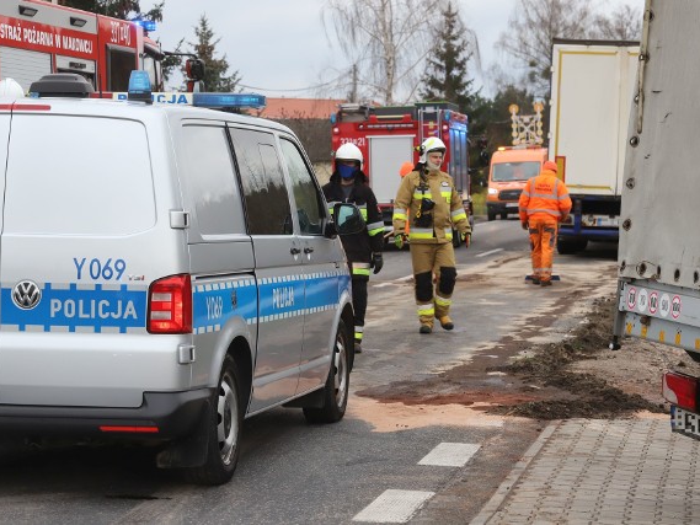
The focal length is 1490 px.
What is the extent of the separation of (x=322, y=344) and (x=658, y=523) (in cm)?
292

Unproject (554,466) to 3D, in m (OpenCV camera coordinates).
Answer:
(1.08, 1.08, 7.90)

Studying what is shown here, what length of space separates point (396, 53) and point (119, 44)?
48.8 metres

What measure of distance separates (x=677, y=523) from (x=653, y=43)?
213 centimetres

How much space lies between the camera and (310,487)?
7.45 m

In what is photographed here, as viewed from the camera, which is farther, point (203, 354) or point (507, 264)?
point (507, 264)

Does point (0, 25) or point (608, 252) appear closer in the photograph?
point (0, 25)

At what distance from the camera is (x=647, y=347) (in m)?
13.8

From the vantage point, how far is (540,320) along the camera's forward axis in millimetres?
16315

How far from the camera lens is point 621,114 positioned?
25693 mm

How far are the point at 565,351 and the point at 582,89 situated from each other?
1348cm

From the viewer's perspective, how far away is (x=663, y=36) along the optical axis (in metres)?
6.56

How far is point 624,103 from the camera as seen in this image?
84.5ft

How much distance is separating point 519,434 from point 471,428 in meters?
0.33

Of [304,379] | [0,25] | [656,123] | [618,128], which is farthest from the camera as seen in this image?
[618,128]

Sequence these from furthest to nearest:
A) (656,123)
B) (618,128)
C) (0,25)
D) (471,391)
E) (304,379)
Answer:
1. (618,128)
2. (0,25)
3. (471,391)
4. (304,379)
5. (656,123)

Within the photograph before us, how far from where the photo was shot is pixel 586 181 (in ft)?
85.9

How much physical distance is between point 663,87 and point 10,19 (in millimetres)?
9212

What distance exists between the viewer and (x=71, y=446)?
8412 millimetres

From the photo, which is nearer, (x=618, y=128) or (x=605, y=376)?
(x=605, y=376)

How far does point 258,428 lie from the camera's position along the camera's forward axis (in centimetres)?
931

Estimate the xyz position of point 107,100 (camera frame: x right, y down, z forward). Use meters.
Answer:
(-1.15, -0.77, 7.09)

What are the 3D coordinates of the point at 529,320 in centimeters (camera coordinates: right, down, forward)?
(196, 63, 1631)
